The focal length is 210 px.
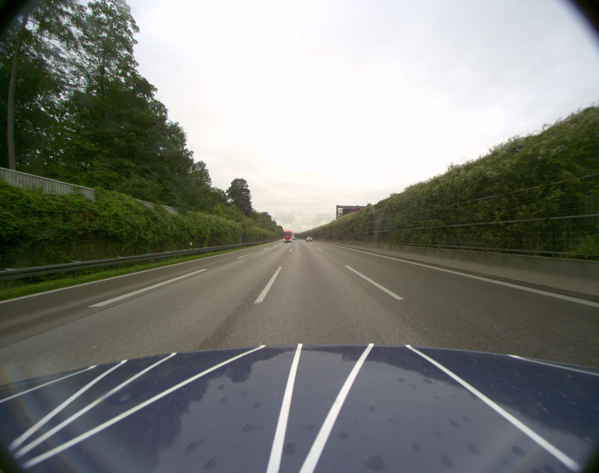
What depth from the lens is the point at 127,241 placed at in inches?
508

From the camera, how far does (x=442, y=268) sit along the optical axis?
961 centimetres

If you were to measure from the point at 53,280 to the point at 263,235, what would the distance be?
56.8m

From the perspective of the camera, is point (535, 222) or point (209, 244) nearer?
point (535, 222)

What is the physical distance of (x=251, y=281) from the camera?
322 inches

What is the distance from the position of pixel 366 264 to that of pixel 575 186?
8058 millimetres

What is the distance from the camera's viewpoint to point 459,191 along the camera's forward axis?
9377mm

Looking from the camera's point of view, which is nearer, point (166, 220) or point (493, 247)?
point (493, 247)

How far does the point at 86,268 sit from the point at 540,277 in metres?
15.9

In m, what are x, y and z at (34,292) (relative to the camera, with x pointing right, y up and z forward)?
(-8.83, -1.77, 6.97)

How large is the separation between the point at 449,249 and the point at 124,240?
58.8 ft

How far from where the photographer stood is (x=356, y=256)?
54.1 ft

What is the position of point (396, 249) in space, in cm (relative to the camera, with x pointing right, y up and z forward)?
(671, -74, 1465)

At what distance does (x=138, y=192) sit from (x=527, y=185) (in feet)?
70.2

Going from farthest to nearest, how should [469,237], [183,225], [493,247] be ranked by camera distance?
[183,225]
[469,237]
[493,247]

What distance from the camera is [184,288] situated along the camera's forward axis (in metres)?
7.33

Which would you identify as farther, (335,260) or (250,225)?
(250,225)

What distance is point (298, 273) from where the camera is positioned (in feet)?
31.3

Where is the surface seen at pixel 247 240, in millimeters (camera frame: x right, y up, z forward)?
(-11028, -260, 43719)

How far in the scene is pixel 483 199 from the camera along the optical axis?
28.4 ft

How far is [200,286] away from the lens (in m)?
7.45

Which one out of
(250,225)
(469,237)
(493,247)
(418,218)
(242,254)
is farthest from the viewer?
(250,225)

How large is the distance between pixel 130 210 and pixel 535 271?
736 inches
